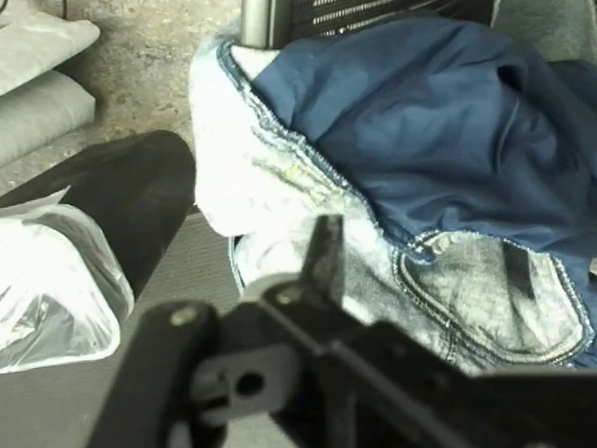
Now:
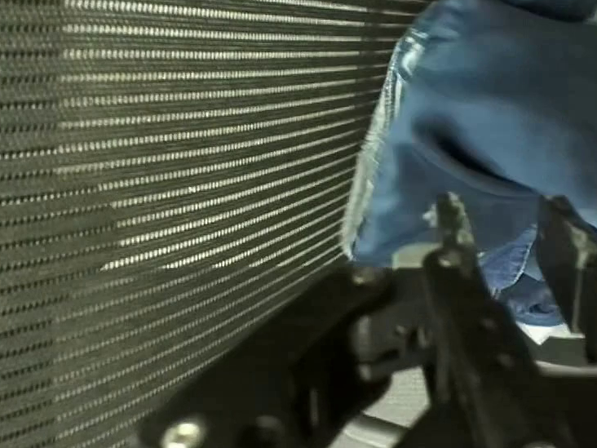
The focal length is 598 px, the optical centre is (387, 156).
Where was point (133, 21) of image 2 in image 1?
out of view
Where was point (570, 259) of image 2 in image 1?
on the gripper
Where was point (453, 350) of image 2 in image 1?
on the gripper
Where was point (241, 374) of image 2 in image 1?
on the gripper
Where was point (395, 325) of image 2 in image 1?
on the gripper
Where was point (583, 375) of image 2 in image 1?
on the gripper
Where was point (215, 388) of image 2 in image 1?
on the gripper
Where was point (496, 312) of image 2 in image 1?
on the gripper
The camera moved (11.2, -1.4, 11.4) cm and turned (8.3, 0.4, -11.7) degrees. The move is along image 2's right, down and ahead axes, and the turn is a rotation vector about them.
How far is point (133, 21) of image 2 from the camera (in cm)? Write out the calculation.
Match in image 1: out of view, so can't triangulate
Depth by eye ~ 26.0 cm
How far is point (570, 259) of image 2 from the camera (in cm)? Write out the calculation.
Match in image 1: it moves with the camera, so can't triangulate
Depth by eye ~ 14.9 cm
